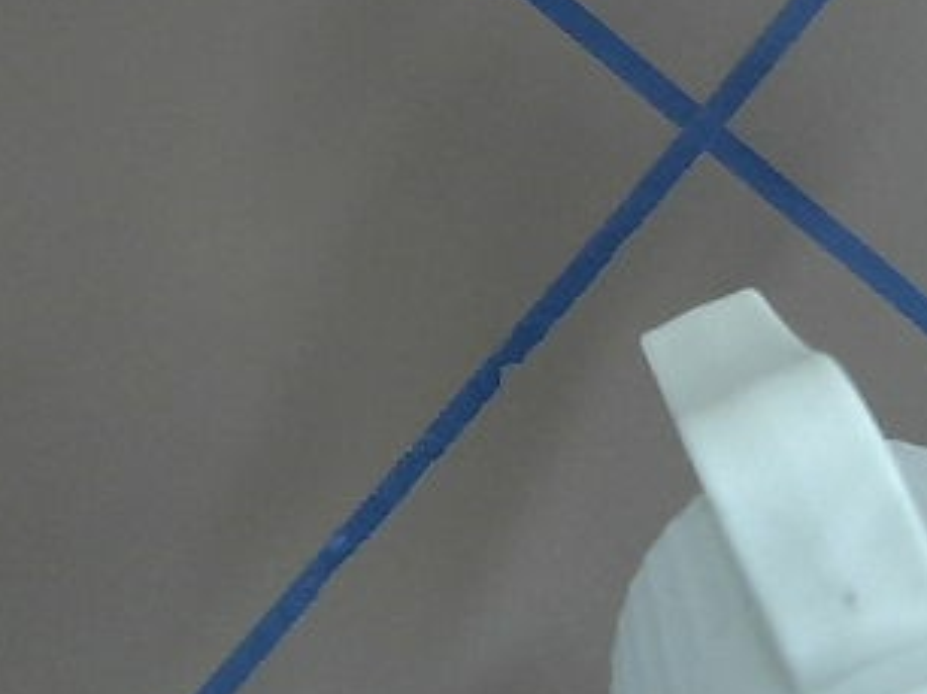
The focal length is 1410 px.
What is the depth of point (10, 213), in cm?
45.6
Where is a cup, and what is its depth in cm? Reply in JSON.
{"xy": [852, 592], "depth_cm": 14.8}
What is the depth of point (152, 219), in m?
0.46
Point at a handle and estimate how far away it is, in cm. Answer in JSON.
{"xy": [792, 459], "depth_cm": 15.5}
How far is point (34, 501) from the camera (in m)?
0.47
